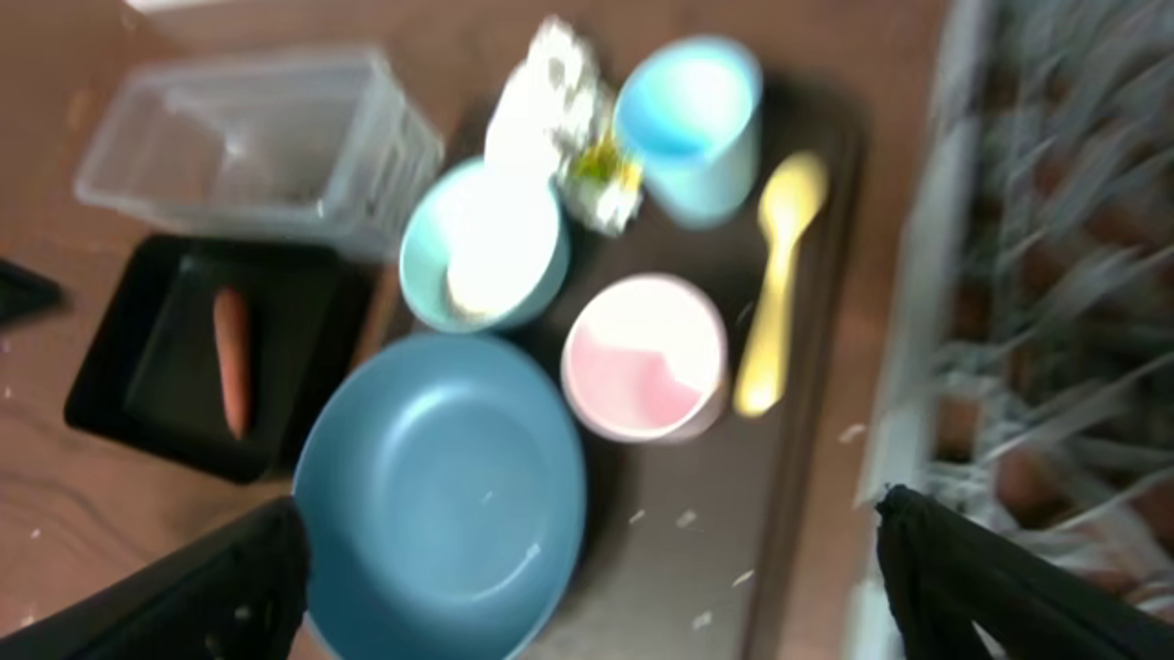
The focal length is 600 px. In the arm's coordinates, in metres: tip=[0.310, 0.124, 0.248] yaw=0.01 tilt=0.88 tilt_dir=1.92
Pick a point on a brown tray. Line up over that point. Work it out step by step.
Brown tray: pixel (657, 574)
Spot straight below the gripper: (764, 560)
Gap right in the image ≈ -0.057 m
Gap up in the image ≈ -0.006 m
Image right, in the arm's axes = (cos(yaw), sin(yaw)) = (cos(0.01), sin(0.01)) = (1.000, 0.010)
Image up, in the arm's axes = (-sin(yaw), cos(yaw)) = (-0.010, 1.000)
Move = gap right × image right + gap up × image up = -0.057 × (1.000, 0.010) + (-0.006) × (-0.010, 1.000) = (-0.057, -0.007) m
Goal = tip + move = (0.310, 0.124) + (-0.057, -0.007) = (0.253, 0.117) m
Length of the move = √((-0.057)² + (-0.007)²) = 0.057 m
Lined up before moving (within 0.02 m)? 0.057 ≥ 0.02, so no
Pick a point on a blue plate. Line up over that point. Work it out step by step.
Blue plate: pixel (443, 486)
Spot straight below the gripper: (764, 560)
Gap right in the image ≈ -0.201 m
Gap up in the image ≈ 0.046 m
Image right, in the arm's axes = (cos(yaw), sin(yaw)) = (cos(0.01), sin(0.01)) = (1.000, 0.010)
Image up, in the arm's axes = (-sin(yaw), cos(yaw)) = (-0.010, 1.000)
Move = gap right × image right + gap up × image up = -0.201 × (1.000, 0.010) + 0.046 × (-0.010, 1.000) = (-0.201, 0.044) m
Goal = tip + move = (0.310, 0.124) + (-0.201, 0.044) = (0.109, 0.168) m
Length of the move = √((-0.201)² + 0.044²) = 0.206 m
Lined up before moving (within 0.02 m)? 0.206 ≥ 0.02, so no
